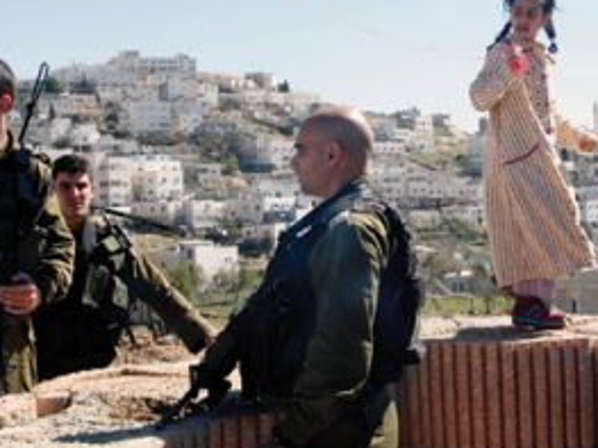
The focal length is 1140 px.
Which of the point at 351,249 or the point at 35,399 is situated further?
the point at 35,399

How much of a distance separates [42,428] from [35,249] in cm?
188

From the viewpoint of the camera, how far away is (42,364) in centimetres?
715

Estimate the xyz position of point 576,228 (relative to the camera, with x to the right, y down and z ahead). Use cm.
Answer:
(154, 3, 626)

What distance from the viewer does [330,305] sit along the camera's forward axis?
3966mm

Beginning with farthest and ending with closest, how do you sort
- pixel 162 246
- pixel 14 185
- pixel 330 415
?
1. pixel 162 246
2. pixel 14 185
3. pixel 330 415

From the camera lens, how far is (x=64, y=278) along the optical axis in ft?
20.4

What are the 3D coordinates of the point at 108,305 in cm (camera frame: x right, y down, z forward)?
(-114, 49, 712)

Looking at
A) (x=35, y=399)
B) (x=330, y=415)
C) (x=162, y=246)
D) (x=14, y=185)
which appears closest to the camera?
(x=330, y=415)

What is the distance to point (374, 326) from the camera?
13.7 feet

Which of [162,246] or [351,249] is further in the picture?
[162,246]

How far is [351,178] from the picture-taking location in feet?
14.5

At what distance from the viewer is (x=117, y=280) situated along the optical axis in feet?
23.1

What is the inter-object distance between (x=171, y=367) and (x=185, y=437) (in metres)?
2.28

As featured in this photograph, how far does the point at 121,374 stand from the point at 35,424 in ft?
5.19

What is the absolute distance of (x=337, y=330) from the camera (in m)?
3.93

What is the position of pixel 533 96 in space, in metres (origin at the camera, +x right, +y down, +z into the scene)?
(1.32, -0.72, 6.33)

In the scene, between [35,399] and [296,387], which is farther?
[35,399]

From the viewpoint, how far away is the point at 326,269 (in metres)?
4.03

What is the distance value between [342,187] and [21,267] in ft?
7.72

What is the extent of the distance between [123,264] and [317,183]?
9.60 ft

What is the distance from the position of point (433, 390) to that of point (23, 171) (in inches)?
94.5

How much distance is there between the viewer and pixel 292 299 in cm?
427
